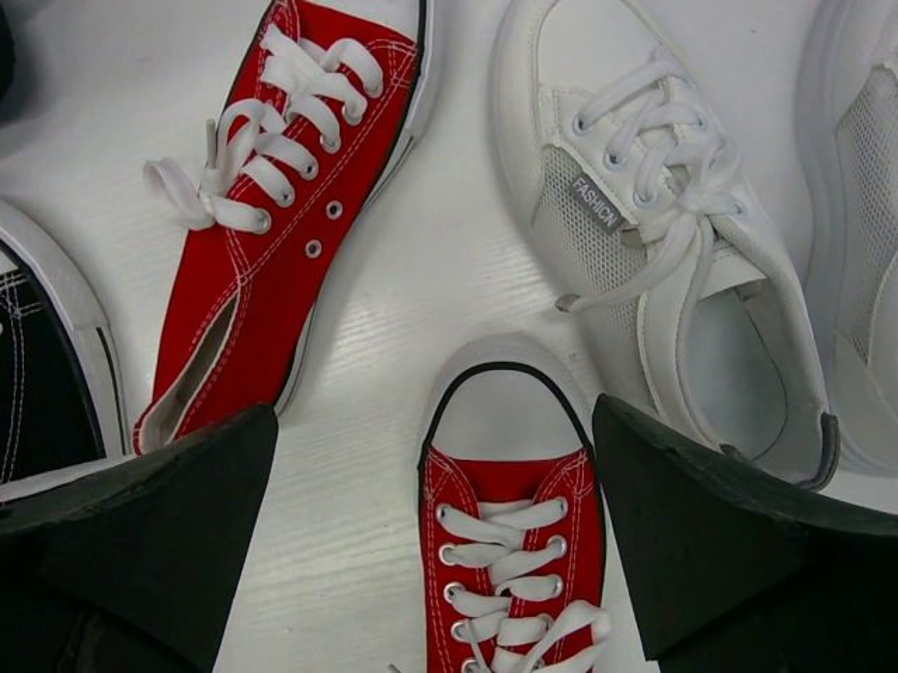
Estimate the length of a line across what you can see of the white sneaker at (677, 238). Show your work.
Real size ≈ 8.2 cm
Edges: (561, 297), (756, 200)
Size in pixels = √((756 - 561)² + (297 - 200)²) = 218 px
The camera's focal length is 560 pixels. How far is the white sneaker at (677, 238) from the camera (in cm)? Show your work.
Distance from the camera = focal length · real size / size in pixels = 560 · 8.2 / 218 = 21.1 cm
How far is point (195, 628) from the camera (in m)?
0.103
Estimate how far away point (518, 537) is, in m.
0.229
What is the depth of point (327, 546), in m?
0.286
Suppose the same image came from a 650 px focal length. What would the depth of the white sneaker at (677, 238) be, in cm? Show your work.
Distance from the camera = focal length · real size / size in pixels = 650 · 8.2 / 218 = 24.4 cm
